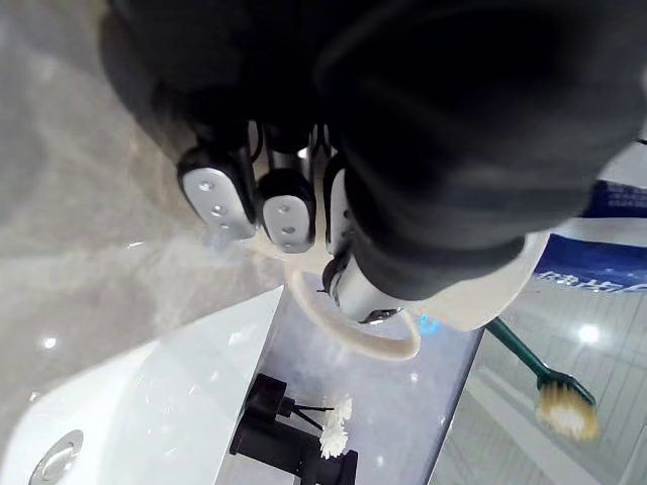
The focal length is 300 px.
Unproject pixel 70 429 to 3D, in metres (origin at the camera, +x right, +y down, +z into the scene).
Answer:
(-0.220, 0.149, 0.255)

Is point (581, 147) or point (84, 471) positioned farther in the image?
point (84, 471)

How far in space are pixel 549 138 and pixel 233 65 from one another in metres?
0.065

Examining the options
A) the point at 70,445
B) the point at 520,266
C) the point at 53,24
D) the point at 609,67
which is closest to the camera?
the point at 609,67

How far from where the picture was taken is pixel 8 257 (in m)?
0.070

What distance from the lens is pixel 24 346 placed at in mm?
84

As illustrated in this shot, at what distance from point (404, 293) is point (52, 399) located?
0.873 ft

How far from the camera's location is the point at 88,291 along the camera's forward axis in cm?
9.1

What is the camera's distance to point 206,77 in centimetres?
7.1

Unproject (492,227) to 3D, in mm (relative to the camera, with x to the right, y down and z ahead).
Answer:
(34, -5, 65)

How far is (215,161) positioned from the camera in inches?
3.34

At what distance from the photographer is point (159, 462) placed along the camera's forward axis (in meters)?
0.352

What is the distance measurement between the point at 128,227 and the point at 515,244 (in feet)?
0.343

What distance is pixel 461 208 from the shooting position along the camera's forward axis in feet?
0.197

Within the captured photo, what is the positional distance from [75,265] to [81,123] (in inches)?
1.51

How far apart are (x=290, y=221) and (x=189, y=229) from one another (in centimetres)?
4.1

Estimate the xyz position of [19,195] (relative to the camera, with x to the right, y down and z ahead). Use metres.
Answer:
(-0.068, -0.013, 0.066)

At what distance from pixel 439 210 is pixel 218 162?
2.40 inches

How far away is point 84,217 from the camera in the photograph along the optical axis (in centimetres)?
7.8

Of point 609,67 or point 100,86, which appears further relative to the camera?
point 100,86

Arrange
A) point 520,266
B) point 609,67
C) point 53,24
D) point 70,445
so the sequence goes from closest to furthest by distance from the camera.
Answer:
point 609,67 < point 53,24 < point 520,266 < point 70,445

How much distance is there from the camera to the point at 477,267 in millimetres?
74

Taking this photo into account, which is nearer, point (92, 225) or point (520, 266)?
point (92, 225)
